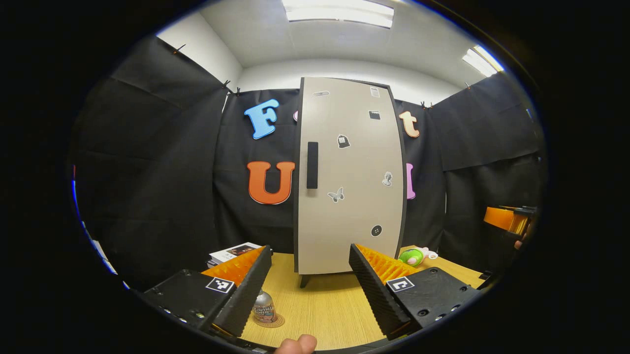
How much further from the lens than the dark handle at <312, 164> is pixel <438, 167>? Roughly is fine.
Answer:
48 centimetres
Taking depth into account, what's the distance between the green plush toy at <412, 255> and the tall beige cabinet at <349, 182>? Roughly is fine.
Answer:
47 centimetres
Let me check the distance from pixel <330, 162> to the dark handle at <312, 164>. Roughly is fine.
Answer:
6 centimetres
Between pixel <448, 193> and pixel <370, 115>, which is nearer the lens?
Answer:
Pixel <370, 115>
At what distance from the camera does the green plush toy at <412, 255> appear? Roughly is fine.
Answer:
49 centimetres
